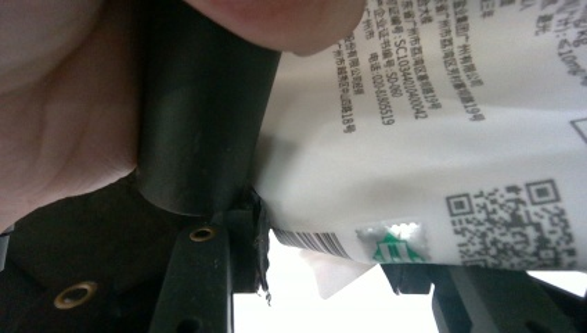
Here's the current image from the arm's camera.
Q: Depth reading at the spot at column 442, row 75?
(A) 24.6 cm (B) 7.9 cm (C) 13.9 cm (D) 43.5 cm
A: (B) 7.9 cm
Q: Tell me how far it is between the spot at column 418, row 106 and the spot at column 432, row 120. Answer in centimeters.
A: 1.0 cm
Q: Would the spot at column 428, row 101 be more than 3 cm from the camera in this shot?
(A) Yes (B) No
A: (A) Yes
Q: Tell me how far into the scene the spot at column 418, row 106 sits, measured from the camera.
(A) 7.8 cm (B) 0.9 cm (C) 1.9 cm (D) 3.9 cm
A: (A) 7.8 cm
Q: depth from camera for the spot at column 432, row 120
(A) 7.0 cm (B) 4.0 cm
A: (A) 7.0 cm
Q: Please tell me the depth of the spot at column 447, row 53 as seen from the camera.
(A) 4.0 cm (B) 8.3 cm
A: (B) 8.3 cm
